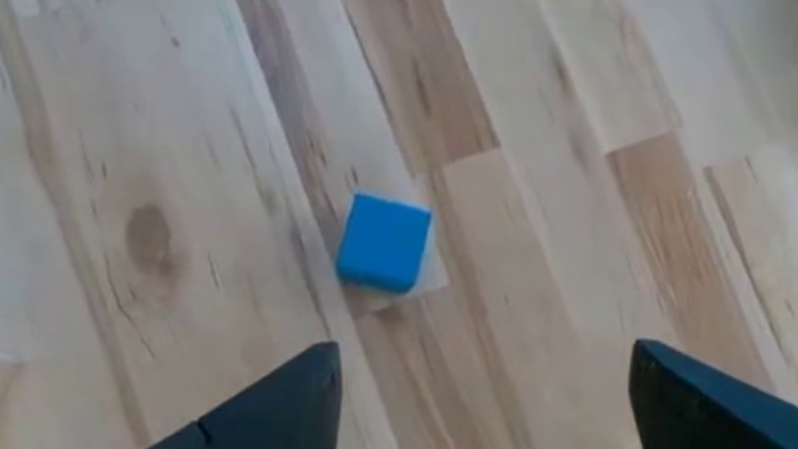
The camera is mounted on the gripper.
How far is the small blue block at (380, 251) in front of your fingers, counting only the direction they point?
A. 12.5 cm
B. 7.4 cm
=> A. 12.5 cm
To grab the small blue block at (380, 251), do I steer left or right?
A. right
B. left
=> B. left
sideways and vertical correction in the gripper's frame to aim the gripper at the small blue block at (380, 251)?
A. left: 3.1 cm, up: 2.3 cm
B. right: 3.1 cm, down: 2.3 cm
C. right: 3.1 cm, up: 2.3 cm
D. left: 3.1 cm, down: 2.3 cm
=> D. left: 3.1 cm, down: 2.3 cm
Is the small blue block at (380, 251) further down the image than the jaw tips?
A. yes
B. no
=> B. no
